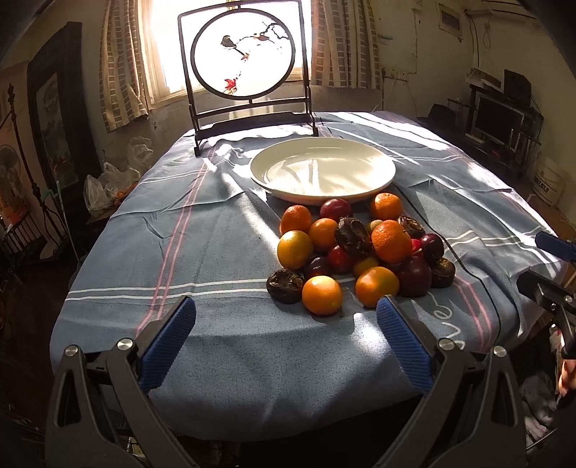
**Question:** Would the brown fruit at pixel (286,286) be more than 30 cm from the camera in this shot?
**Answer:** No.

**Question:** Is pixel (321,238) or is pixel (95,244) the farther one from the camera?
**Answer:** pixel (95,244)

**Question:** Checking: how far is pixel (446,168) from my camera right now (centimeters)? Number only.
**Answer:** 40.4

**Question:** Does pixel (367,118) or pixel (220,66) sit farther from the camera?
**Answer:** pixel (367,118)

